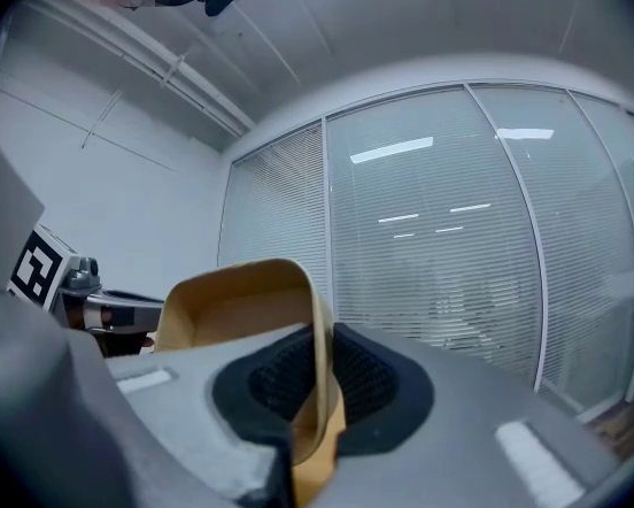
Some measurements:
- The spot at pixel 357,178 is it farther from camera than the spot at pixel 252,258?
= no
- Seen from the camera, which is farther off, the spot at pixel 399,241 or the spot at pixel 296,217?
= spot at pixel 296,217
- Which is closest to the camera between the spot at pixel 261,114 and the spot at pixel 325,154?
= spot at pixel 325,154
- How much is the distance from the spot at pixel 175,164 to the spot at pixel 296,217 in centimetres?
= 143.0
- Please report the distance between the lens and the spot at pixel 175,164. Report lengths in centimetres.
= 132.4
